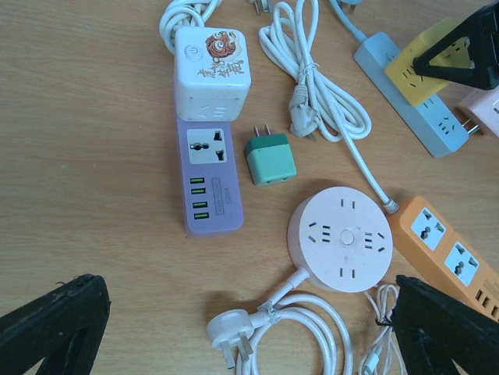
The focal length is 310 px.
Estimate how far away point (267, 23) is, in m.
0.376
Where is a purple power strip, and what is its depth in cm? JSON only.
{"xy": [210, 183], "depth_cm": 26.9}
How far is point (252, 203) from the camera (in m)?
0.305
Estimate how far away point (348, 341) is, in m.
0.283
